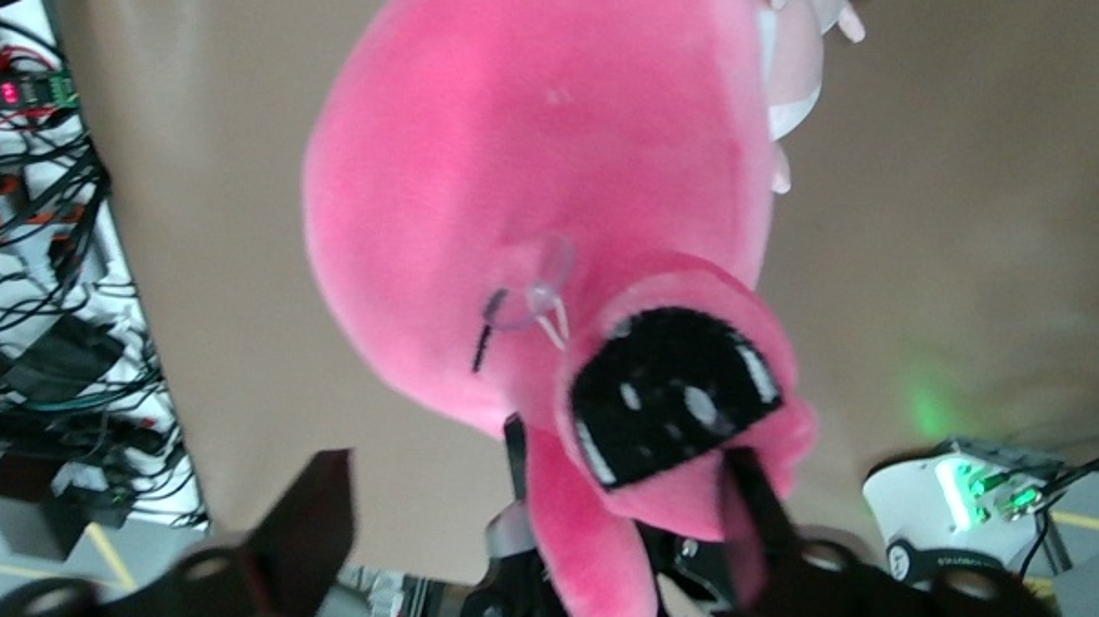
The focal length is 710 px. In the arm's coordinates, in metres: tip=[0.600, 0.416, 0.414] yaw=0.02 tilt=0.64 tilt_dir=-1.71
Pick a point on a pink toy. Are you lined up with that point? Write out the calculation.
Pink toy: at (543, 159)
Where the gripper would land, going straight down: (543, 409)
Offset right in the image ≈ -0.004 m
Offset up in the image ≈ 0.050 m
Image right, in the arm's axes = (cos(yaw), sin(yaw)) = (cos(0.02), sin(0.02)) = (1.000, 0.020)
Image up, in the arm's axes = (-sin(yaw), cos(yaw)) = (-0.020, 1.000)
Move = offset right * image right + offset up * image up = -0.004 * (1.000, 0.020) + 0.050 * (-0.020, 1.000) = (-0.005, 0.050) m
New position = tip + move = (0.600, 0.416) + (-0.005, 0.050) = (0.595, 0.466) m
Distance to move = sqrt((-0.005)^2 + 0.050^2) = 0.050 m
Lined up (within 0.02 m)? 0.050 >= 0.02, so no
